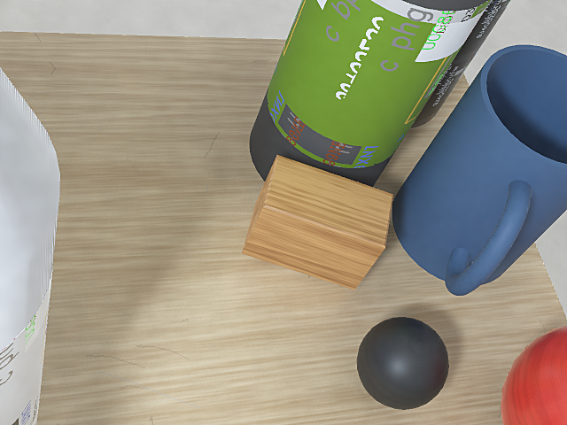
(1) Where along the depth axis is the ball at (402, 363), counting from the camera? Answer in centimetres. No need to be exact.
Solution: 38
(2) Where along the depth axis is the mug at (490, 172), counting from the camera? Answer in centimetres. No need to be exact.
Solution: 39
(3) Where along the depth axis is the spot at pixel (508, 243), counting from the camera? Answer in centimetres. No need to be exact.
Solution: 37
